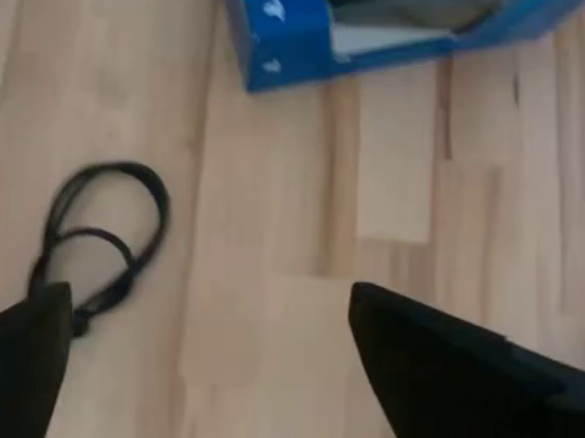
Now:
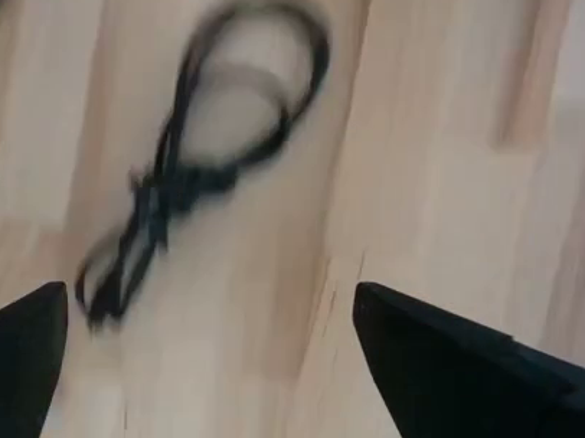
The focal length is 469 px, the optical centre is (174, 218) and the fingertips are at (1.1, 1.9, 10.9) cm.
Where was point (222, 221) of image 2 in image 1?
[83, 362]
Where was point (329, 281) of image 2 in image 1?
[187, 410]
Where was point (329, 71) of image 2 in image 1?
[171, 224]
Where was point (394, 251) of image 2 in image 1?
[241, 380]
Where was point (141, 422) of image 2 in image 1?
out of view
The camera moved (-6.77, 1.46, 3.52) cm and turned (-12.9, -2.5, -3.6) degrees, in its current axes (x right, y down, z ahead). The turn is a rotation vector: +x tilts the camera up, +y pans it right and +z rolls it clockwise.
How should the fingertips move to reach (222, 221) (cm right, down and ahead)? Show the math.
In image 1: (83, 362)
Lens distortion: small
Without the rotation = (83, 362) rotated by (12.9, 2.5, 3.6) degrees = (102, 247)
Disparity in x = 102 - 222 = -120 px
Pixels from centre = 102 - 174 = -72 px
Depth = (focal length * move right - pixels from centre * move ahead) / disparity = (469 * (-6.77) - (-72) * 3.52) / (-120) = (-3175.13 - (-253.44)) / (-120) = -2921.69 / (-120) = 24.3 cm
Right of the camera = (x - centre x) * depth / focal length = (222 - 174) * 24.3 / 469 = 2.5 cm
Down from the camera = (y - centre y) * depth / focal length = (221 - 218) * 24.3 / 469 = 0.2 cm
From the fingertips = (right, down, depth) - fingertips = (2.5, 0.2, 24.3) - (1.1, 1.9, 10.9) = (1.4, -1.7, 13.4) cm
Between the fingers? no
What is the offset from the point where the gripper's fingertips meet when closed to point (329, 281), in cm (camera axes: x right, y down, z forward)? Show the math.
In image 1: (187, 410)
Lens distortion: small
Without the rotation = (187, 410) rotated by (12.9, 2.5, 3.6) degrees = (198, 297)
Disparity in x = 198 - 329 = -131 px
Pixels from centre = 198 - 174 = 24 px
Depth = (focal length * move right - pixels from centre * move ahead) / disparity = (469 * (-6.77) - 24 * 3.52) / (-131) = (-3175.13 - 84.48) / (-131) = -3259.61 / (-131) = 24.9 cm
Right of the camera = (x - centre x) * depth / focal length = (329 - 174) * 24.9 / 469 = 8.2 cm
Down from the camera = (y - centre y) * depth / focal length = (281 - 218) * 24.9 / 469 = 3.3 cm
From the fingertips = (right, down, depth) - fingertips = (8.2, 3.3, 24.9) - (1.1, 1.9, 10.9) = (7.1, 1.4, 14.0) cm
Between the fingers? no
